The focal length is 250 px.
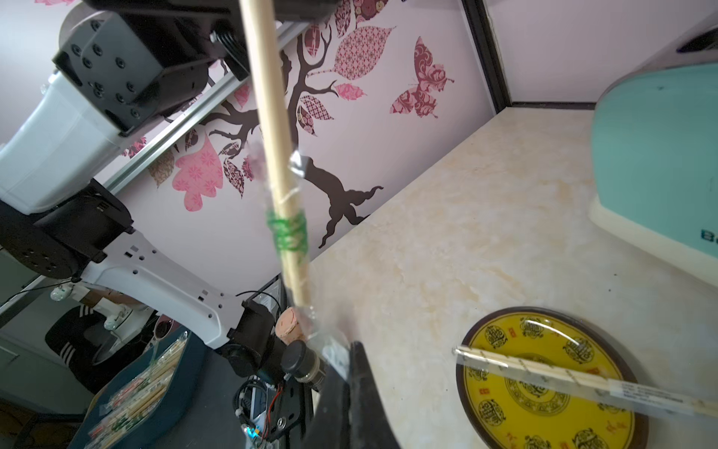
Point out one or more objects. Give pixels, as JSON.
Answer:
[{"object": "sleeve", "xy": [290, 230]}]

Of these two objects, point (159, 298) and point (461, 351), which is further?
point (159, 298)

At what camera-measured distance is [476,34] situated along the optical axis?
0.637m

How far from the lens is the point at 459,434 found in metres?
0.271

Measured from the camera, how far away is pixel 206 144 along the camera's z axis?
59.6 cm

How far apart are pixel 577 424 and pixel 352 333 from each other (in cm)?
30.1

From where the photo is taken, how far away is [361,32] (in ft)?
1.922

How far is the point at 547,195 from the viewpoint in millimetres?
413

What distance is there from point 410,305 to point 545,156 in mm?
367

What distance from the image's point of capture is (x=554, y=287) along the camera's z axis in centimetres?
31.5

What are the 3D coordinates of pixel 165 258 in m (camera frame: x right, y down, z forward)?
(-0.260, 0.056, 0.353)

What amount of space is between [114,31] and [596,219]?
508 mm

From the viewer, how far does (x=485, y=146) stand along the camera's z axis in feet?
1.985

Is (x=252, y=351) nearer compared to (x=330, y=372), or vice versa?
(x=330, y=372)

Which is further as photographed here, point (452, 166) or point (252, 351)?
point (452, 166)

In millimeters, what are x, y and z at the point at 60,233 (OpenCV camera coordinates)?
(-318, 19, 274)

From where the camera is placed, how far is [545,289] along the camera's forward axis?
1.049ft
